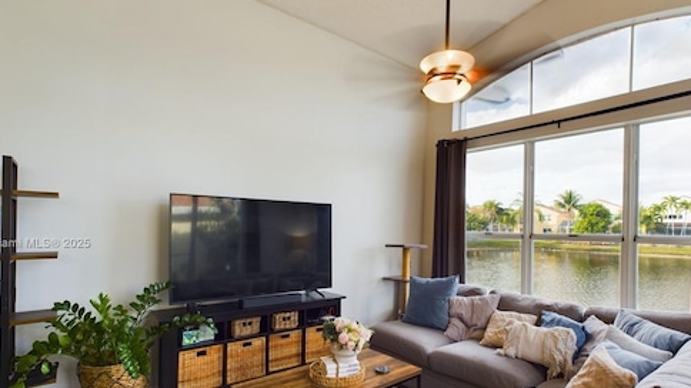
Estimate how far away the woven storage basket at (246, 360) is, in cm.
283.6
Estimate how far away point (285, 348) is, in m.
3.041
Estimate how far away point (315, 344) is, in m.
3.211
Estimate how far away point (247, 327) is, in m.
2.850
